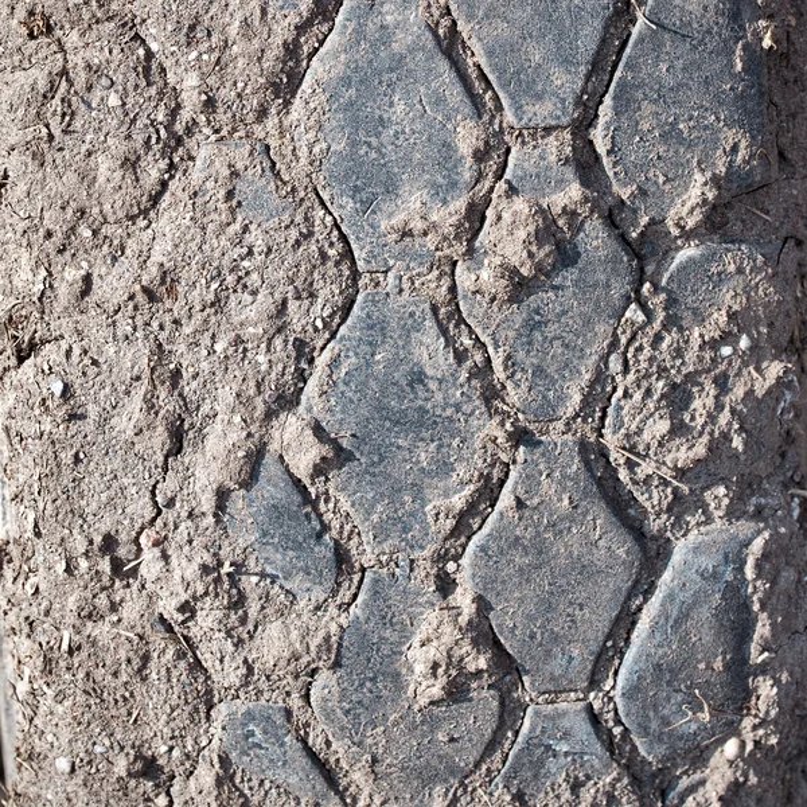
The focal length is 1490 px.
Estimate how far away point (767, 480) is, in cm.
31.8
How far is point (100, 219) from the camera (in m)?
0.307
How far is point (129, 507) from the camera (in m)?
0.312
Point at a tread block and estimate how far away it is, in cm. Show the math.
Position in the image: (544, 300)
Edge pixels: (535, 149), (554, 418)
Apparent span = √((554 − 535)² + (418 − 149)²) = 270 px
True span ≈ 5.5 cm
Distance = focal length × true span / apparent span = 1490 × 5.5 / 270 = 30.4 cm
